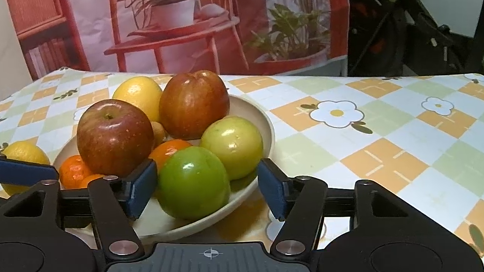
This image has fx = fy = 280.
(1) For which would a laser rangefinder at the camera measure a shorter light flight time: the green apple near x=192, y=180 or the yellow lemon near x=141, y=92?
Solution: The green apple
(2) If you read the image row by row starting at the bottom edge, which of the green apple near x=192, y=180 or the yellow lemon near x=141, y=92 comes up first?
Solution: The green apple
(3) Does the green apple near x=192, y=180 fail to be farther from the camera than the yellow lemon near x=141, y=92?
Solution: Yes
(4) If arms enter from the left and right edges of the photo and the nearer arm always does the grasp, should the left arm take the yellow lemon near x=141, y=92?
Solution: Yes
